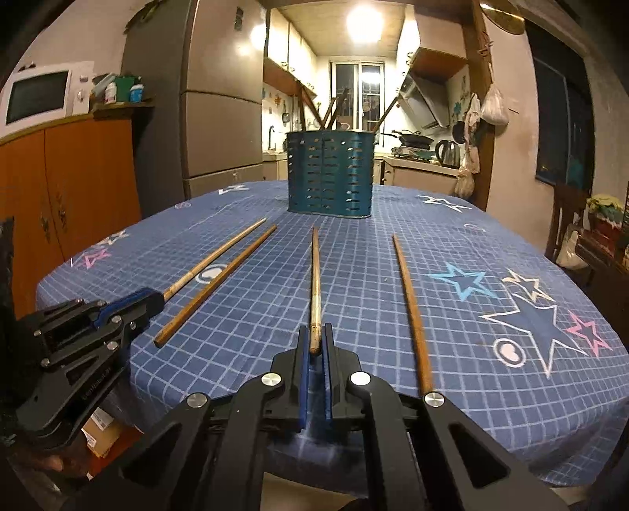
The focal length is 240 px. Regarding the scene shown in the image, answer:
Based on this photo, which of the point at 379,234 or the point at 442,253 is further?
the point at 379,234

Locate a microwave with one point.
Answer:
(39, 96)

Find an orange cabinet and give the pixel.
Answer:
(79, 177)

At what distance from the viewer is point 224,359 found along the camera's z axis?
0.125 metres

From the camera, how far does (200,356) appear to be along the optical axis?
125 mm

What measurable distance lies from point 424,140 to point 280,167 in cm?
130.5

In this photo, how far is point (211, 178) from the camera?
2.885ft

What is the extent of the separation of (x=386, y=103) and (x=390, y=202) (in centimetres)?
331.3

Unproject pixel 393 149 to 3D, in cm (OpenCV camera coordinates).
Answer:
(81.9, -120.7, 216.7)

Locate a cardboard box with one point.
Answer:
(102, 429)

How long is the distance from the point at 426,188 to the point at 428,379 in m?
1.611

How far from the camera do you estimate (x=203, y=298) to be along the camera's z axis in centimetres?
17.4

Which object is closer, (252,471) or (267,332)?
(252,471)

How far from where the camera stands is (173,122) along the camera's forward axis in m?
0.685

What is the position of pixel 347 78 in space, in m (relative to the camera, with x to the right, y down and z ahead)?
(0.505, -2.777, 2.704)

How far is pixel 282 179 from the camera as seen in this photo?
1723mm

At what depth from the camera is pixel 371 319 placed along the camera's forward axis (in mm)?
159

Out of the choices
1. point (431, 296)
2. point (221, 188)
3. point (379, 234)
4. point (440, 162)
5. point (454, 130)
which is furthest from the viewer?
point (440, 162)

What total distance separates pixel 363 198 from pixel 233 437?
0.365 meters

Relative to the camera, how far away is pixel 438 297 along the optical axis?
17.9cm
